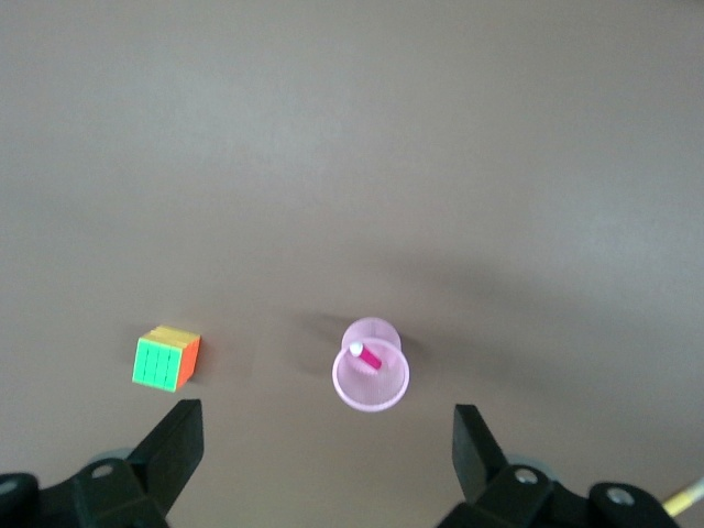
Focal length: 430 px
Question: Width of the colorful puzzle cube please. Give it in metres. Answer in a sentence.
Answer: The colorful puzzle cube measures 0.076 metres across.

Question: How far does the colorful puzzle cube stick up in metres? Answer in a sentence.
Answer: In this pose, the height of the colorful puzzle cube is 0.056 metres.

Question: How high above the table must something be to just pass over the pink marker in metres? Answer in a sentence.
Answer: Measured up from the table, the highest point of the pink marker is at 0.114 metres.

